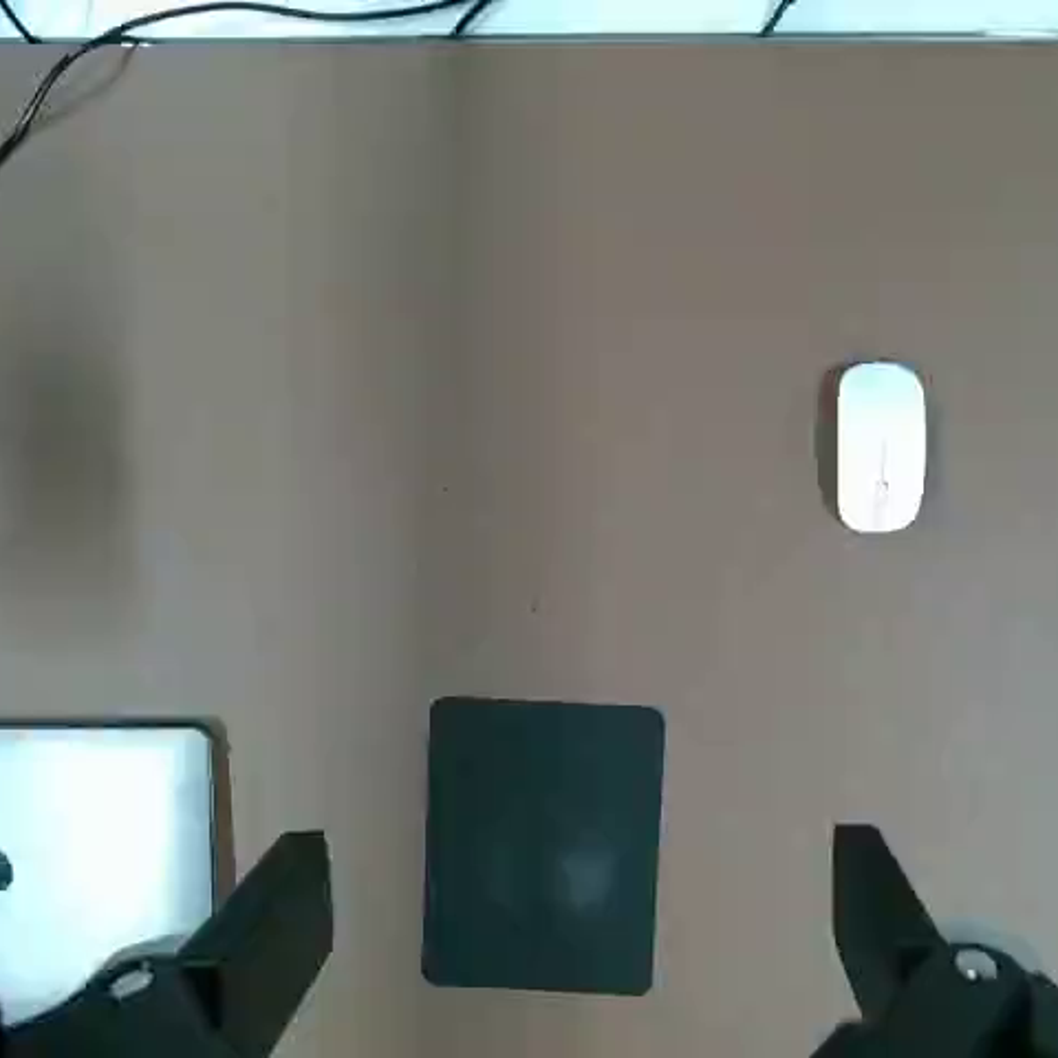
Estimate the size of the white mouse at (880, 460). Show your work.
Physical span: about 11.4 cm
Edges: (880, 362), (880, 532)
Apparent span = 532 - 362 = 170 px
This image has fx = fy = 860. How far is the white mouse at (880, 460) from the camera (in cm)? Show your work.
Depth = focal length * physical span / apparent span = 860 * 11.4 / 170 = 57.7 cm
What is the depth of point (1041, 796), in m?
0.591
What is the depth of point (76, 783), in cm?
59.8
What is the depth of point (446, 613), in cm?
59.2
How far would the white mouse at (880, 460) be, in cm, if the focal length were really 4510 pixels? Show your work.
Depth = focal length * physical span / apparent span = 4510 * 11.4 / 170 = 302.4 cm
